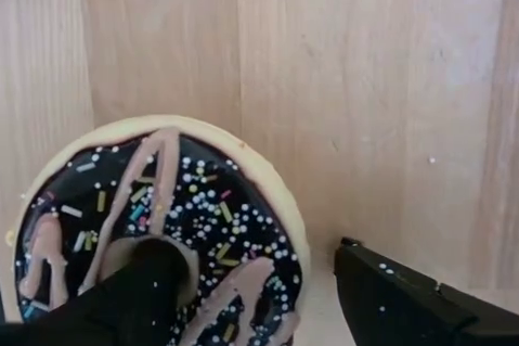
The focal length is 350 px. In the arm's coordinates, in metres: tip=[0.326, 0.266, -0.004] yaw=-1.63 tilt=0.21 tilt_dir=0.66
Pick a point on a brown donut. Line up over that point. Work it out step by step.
Brown donut: at (158, 240)
Where the gripper would land: (256, 252)
Offset right in the picture ≈ -0.022 m
Offset up in the picture ≈ 0.013 m
Picture right, in the arm's axes = (cos(yaw), sin(yaw)) = (cos(-1.63), sin(-1.63)) = (-0.059, -0.998)
Picture up, in the arm's axes = (-sin(yaw), cos(yaw)) = (0.998, -0.059)
Move = offset right * picture right + offset up * picture up = -0.022 * (-0.059, -0.998) + 0.013 * (0.998, -0.059) = (0.014, 0.021) m
Target = tip + move = (0.326, 0.266) + (0.014, 0.021) = (0.340, 0.287) m
Distance to move = sqrt(0.014^2 + 0.021^2) = 0.025 m
Lined up already (within 0.02 m)? 0.025 >= 0.02, so no
